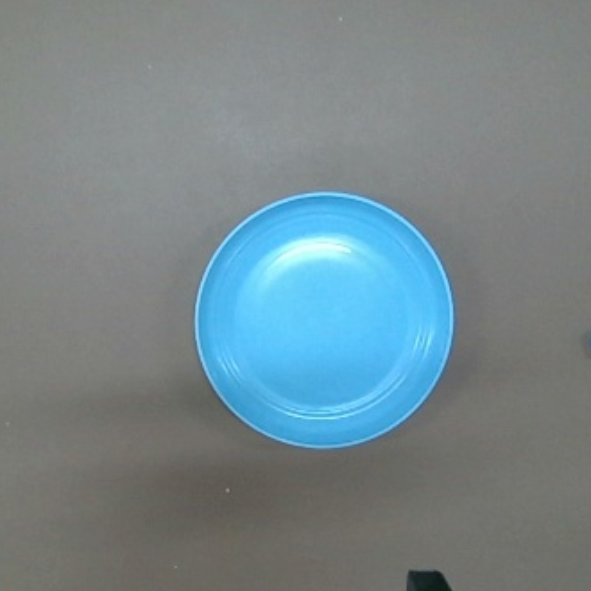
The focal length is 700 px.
**Question:** To pick up the blue plate located at (323, 316), how wide is it across?
**Answer:** 196 millimetres

